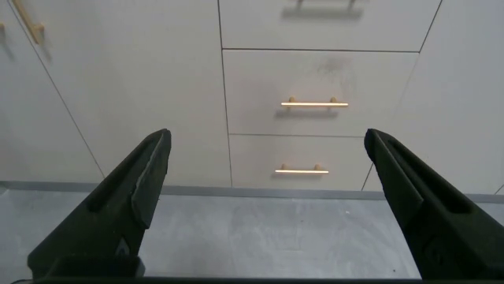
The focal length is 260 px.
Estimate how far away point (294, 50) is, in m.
0.549
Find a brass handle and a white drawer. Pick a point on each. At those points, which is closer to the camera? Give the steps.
Brass handle: pixel (35, 28), depth: about 51.9 cm
White drawer: pixel (270, 76), depth: about 58.7 cm
Depths: 51.9 < 58.7
Closer: brass handle
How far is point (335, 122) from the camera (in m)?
0.677
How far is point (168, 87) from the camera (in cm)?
61.0
